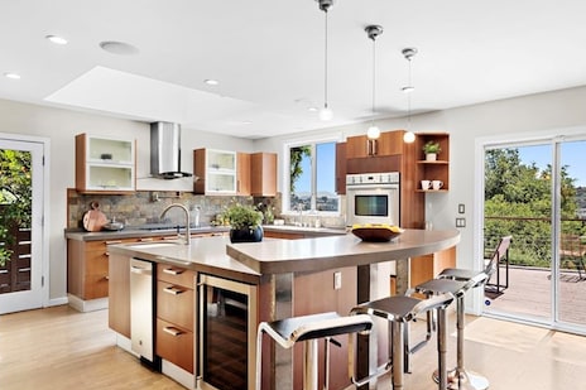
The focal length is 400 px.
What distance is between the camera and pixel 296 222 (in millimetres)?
6897

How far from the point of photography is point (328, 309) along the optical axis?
2.58 meters

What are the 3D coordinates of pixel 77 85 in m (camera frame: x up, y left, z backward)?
(1.32, 2.59, -5.04)

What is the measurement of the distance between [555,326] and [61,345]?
16.1 feet

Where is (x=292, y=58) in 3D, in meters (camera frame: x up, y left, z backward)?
(1.14, 0.00, -3.40)

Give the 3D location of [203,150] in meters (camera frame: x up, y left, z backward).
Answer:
(0.70, 1.42, -6.59)

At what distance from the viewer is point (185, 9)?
2557mm

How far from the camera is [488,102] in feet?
15.1

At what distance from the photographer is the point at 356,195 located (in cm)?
542

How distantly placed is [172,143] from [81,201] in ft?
4.84

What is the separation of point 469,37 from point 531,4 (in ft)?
1.68

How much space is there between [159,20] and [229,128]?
13.1ft

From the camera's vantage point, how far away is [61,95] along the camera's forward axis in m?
4.99

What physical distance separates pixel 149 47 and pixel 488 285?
4.38m

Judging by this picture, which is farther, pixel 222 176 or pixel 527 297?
pixel 222 176

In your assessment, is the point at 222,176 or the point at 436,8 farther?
the point at 222,176

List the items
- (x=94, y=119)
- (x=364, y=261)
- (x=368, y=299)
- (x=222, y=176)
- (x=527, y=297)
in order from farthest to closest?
1. (x=222, y=176)
2. (x=94, y=119)
3. (x=527, y=297)
4. (x=368, y=299)
5. (x=364, y=261)

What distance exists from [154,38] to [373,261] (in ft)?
7.63

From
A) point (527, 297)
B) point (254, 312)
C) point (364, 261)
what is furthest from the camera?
point (527, 297)

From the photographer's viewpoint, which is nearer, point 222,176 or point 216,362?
point 216,362

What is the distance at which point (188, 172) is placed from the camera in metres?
6.71

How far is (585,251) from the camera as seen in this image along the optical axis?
4018mm

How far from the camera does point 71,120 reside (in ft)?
17.8
